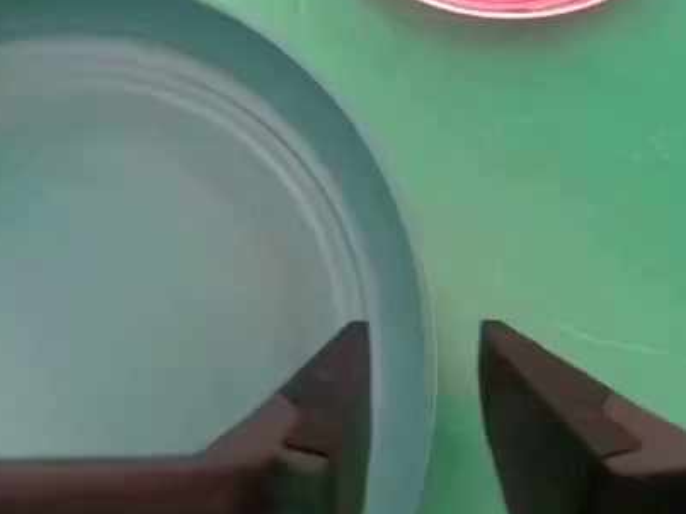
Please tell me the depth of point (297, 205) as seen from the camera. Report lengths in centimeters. 17.3
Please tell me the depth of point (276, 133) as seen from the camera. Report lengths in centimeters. 17.5
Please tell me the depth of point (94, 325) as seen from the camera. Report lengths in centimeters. 17.7
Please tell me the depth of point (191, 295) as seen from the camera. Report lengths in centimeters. 17.7
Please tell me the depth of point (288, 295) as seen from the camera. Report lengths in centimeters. 16.7
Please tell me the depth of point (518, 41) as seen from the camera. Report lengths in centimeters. 21.8
